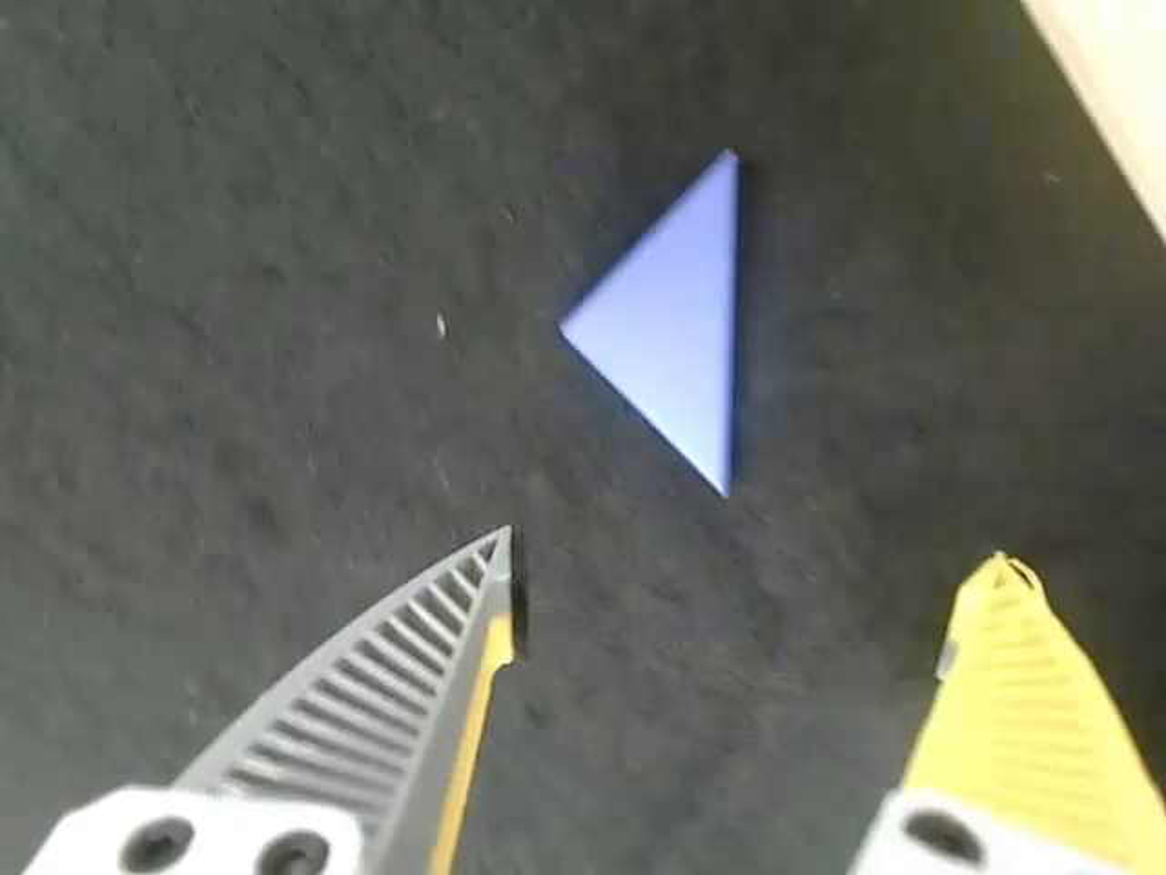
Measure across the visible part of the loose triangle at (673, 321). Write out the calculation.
Actual span ≈ 3.4 cm
Endpoints: (563, 319), (735, 323)
Span in the image = √((735 - 563)² + (323 - 319)²) = 172 px
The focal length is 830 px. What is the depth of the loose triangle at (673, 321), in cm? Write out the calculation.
Distance from the camera = focal length × actual span / span in the image = 830 × 3.4 / 172 = 16.4 cm
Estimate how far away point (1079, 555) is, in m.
0.169
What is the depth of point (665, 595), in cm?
18.4
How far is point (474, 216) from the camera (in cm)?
16.9
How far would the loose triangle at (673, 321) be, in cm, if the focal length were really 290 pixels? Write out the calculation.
Distance from the camera = focal length × actual span / span in the image = 290 × 3.4 / 172 = 5.7 cm
